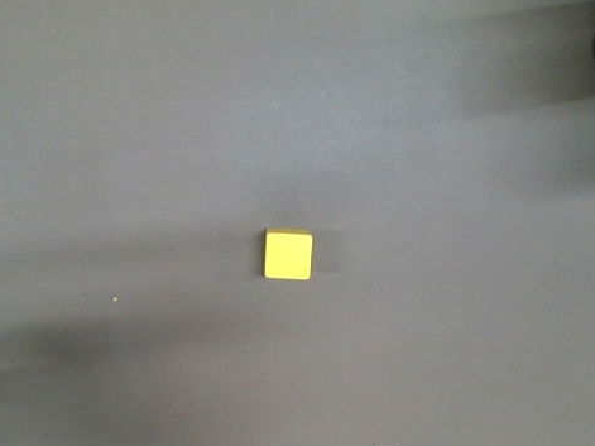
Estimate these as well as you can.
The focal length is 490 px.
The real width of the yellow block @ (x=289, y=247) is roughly 4.9 cm.
